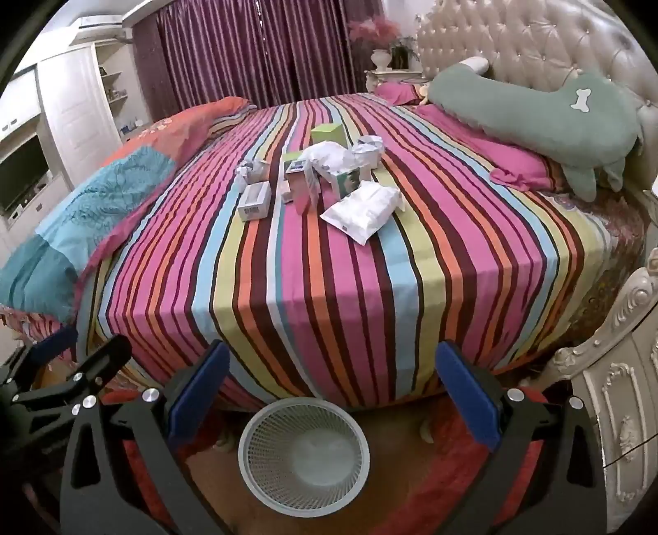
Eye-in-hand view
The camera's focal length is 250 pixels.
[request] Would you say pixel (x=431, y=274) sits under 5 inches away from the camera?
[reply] no
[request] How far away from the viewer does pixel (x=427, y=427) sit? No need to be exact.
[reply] Its depth is about 21 inches.
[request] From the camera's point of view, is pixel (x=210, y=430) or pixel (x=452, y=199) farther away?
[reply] The more distant is pixel (x=210, y=430).
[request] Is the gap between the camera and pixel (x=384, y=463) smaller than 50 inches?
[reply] yes
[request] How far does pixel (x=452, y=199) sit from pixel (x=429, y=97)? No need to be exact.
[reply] Around 29 inches.
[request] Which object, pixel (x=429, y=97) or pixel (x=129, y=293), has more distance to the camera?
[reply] Pixel (x=429, y=97), by depth.
